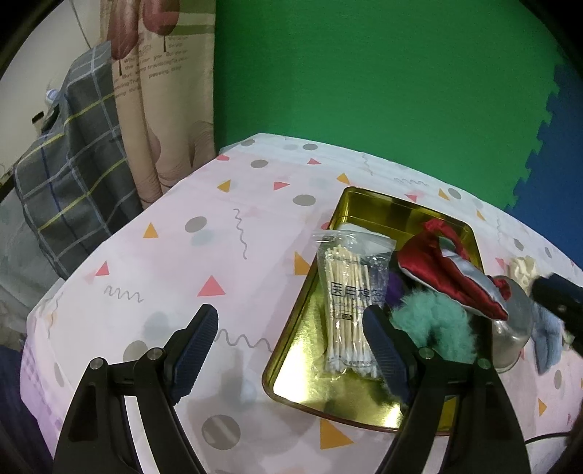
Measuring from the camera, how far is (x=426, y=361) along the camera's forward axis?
0.211ft

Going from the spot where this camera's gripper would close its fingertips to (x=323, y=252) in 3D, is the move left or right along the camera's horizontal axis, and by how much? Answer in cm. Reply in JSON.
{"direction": "right", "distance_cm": 2.7}

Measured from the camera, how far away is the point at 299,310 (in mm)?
153

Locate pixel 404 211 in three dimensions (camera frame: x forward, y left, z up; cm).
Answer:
(24.6, -13.9, 4.4)

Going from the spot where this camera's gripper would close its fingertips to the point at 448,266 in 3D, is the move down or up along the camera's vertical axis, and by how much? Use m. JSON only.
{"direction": "up", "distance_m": 0.021}

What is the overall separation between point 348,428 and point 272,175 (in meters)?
0.351

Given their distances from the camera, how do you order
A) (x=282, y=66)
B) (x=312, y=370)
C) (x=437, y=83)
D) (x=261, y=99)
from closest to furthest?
(x=312, y=370) < (x=437, y=83) < (x=282, y=66) < (x=261, y=99)

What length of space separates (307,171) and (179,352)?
34.7 centimetres

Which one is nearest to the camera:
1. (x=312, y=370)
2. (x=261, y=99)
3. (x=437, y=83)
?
(x=312, y=370)

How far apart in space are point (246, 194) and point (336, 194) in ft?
0.432

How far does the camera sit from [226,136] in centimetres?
57.2

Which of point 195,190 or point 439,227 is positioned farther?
point 195,190

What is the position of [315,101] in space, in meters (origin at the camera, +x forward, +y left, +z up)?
(0.405, -0.054, 0.311)

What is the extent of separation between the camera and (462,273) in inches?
5.00

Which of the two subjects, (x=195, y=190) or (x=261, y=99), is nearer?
(x=195, y=190)

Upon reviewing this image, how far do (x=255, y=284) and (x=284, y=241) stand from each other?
0.210ft

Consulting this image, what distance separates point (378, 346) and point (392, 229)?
0.212 m

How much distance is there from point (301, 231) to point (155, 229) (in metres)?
0.201

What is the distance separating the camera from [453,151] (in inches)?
12.79

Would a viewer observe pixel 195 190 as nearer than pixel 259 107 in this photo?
Yes

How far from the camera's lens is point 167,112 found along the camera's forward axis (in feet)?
1.027

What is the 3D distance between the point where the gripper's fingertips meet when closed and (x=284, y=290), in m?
0.083

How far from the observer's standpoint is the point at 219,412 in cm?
13.6

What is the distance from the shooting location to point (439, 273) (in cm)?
14.6

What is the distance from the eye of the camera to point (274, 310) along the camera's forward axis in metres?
0.199

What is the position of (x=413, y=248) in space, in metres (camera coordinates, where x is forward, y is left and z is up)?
(0.172, -0.105, -0.001)

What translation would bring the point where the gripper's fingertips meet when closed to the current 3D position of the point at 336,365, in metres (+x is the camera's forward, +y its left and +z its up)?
(0.016, -0.034, -0.052)
